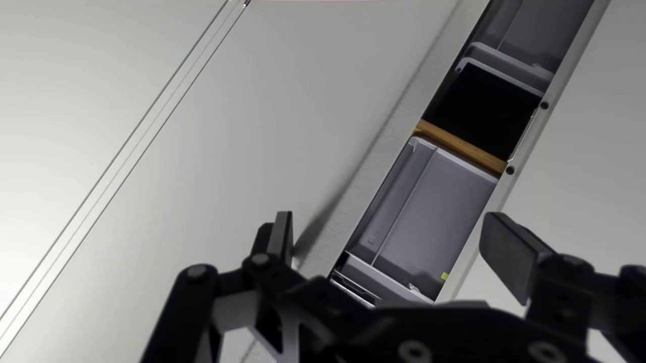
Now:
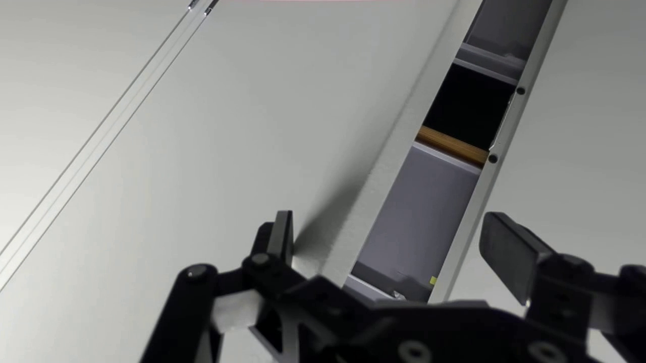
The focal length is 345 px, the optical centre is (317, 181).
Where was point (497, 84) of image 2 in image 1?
[524, 94]
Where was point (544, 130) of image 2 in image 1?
[562, 148]
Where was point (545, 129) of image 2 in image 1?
[563, 147]
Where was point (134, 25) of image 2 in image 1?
[175, 13]
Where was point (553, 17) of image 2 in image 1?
[587, 31]
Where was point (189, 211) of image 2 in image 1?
[231, 202]
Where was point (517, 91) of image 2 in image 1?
[540, 105]
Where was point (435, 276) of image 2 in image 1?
[447, 272]
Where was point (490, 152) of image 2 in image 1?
[508, 164]
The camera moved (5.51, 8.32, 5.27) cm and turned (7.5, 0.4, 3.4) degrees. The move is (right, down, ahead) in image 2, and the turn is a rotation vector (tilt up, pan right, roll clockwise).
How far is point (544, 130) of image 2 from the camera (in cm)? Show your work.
Match in image 1: (562, 148)
Lens distortion: small
Corrected for the turn = (562, 148) rotated by (-7.5, -0.4, -3.4) degrees = (556, 179)
Shift in y = 179 − 130 = 49 px
Pixels from centre = 179 − 181 = -2 px
Depth = (focal length × move down − pixels from centre × move ahead) / shift = (345 × 8.32 − (-2) × 5.27) / 49 = (2870.4 − (-10.54)) / 49 = 2880.94 / 49 = 58.8 cm
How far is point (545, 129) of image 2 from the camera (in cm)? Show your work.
Match in image 1: (563, 147)
Lens distortion: small
Corrected for the turn = (563, 147) rotated by (-7.5, -0.4, -3.4) degrees = (557, 178)
Shift in y = 178 − 129 = 49 px
Pixels from centre = 178 − 181 = -3 px
Depth = (focal length × move down − pixels from centre × move ahead) / shift = (345 × 8.32 − (-3) × 5.27) / 49 = (2870.4 − (-15.81)) / 49 = 2886.21 / 49 = 58.9 cm
